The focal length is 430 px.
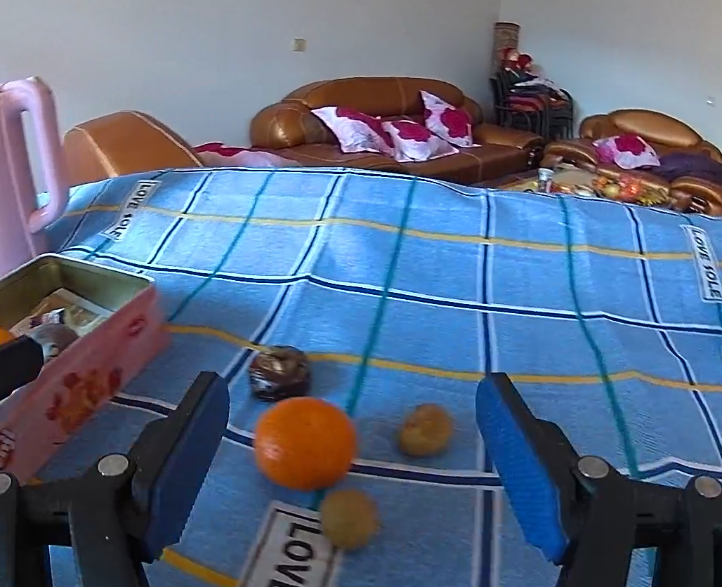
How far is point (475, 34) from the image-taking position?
3572 millimetres

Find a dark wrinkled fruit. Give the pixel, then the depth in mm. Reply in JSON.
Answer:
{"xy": [280, 373], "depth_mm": 238}

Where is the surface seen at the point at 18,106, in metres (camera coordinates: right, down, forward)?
(-0.356, -0.187, 0.310)

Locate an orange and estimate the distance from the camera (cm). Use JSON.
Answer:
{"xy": [305, 442], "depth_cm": 17.9}

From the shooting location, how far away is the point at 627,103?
315.7 centimetres

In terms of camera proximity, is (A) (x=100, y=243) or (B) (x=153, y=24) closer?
(A) (x=100, y=243)

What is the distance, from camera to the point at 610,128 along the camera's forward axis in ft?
9.999

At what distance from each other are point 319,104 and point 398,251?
2.400 metres

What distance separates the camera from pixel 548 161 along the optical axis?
300.7 cm

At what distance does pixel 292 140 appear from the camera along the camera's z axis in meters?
2.314

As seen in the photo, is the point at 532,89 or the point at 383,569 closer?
the point at 383,569

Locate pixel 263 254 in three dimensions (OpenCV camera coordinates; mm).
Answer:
(-89, -35, 386)

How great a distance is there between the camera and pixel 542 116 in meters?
3.310

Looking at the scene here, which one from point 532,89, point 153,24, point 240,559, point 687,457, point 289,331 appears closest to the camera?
point 240,559

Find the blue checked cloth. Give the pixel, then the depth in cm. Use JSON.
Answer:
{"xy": [486, 287], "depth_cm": 34.5}

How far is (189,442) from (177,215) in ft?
1.309

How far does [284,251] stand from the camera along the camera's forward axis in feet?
1.263

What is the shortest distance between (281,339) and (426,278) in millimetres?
130

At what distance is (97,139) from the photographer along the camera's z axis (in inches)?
42.83

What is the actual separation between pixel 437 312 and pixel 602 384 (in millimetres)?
132
